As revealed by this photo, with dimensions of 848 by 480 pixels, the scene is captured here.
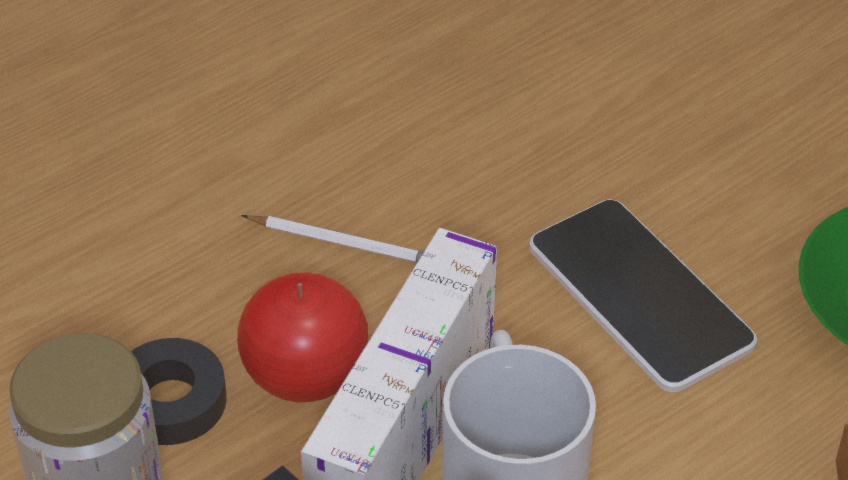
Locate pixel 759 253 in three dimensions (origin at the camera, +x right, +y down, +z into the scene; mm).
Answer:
(216, 9, 1205)

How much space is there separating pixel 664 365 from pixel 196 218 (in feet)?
1.056

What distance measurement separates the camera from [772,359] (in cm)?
114.3

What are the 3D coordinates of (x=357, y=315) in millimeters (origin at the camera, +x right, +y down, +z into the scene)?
(-39, 44, 1092)

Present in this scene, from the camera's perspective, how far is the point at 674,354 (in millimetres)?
1135

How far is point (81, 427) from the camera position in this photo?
3.080 feet

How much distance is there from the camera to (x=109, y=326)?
1160 millimetres

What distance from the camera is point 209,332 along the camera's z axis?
115.7 cm

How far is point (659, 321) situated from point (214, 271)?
28.3cm

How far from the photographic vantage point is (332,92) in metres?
1.311

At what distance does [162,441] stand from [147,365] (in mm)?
49

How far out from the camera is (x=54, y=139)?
4.189ft

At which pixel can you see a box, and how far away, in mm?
[408, 368], 1018 mm

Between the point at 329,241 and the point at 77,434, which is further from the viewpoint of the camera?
the point at 329,241

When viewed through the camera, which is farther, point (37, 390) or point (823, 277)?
point (823, 277)

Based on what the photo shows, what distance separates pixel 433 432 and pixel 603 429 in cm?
10.5

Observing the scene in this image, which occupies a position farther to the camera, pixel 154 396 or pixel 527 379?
pixel 154 396

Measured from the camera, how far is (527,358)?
3.363ft

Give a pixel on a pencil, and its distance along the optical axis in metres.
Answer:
(337, 238), 1.204 metres
